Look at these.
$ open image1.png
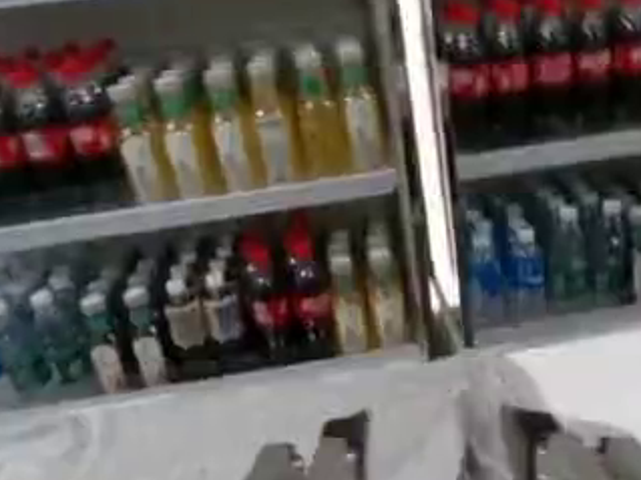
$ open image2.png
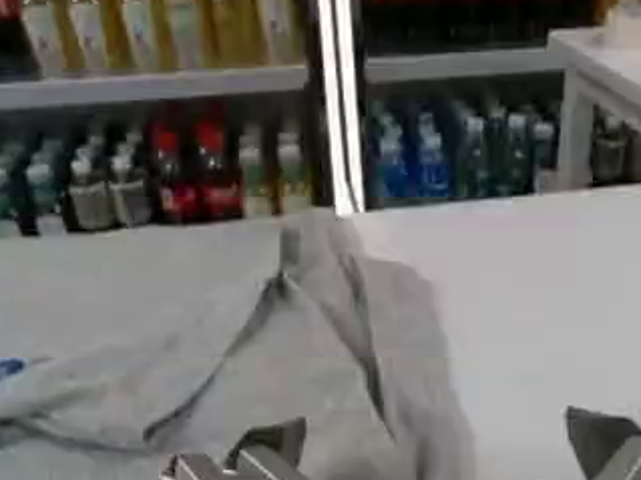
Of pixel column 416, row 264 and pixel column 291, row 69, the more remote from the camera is pixel column 291, row 69.
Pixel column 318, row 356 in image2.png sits 0.331 meters from the camera.
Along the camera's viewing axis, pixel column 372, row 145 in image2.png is 1.201 meters out.
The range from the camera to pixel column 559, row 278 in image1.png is 1.164 meters.
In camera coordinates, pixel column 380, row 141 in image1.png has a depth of 1.113 meters.
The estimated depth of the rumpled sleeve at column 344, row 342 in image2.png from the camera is 0.341 meters.
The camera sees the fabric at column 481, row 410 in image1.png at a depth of 0.344 meters.
